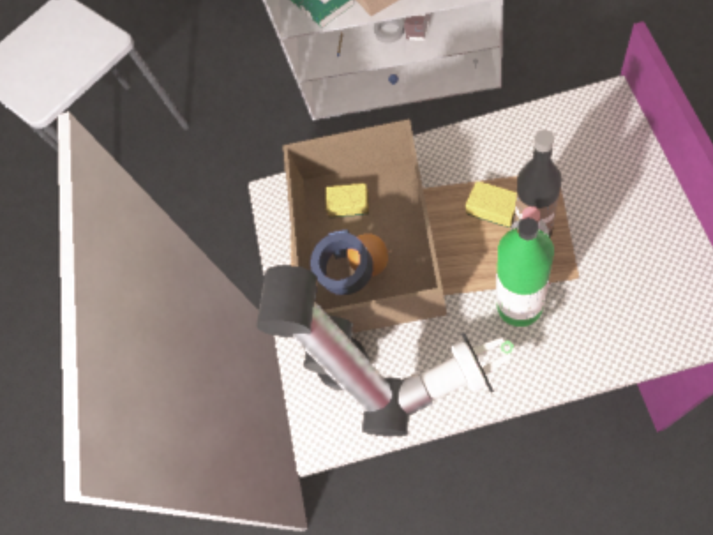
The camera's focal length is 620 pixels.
| the bottle at x=523, y=272 distance from lens (m) | 0.9 |
| range to the spot at x=403, y=126 (m) | 1.3 |
| range to the sponge at x=346, y=200 (m) | 1.3 |
